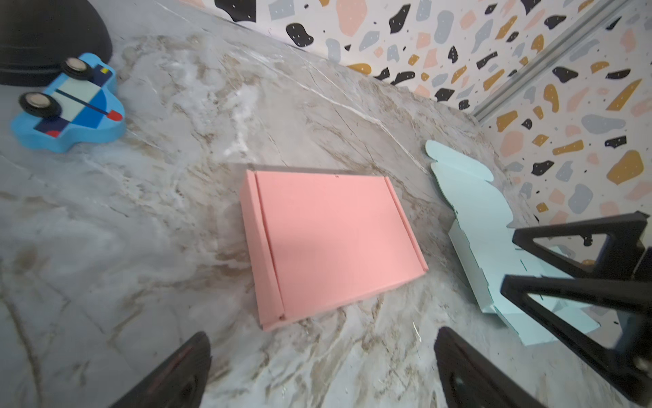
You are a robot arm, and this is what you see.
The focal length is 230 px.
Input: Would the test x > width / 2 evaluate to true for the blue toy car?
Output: no
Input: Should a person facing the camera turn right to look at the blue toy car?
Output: yes
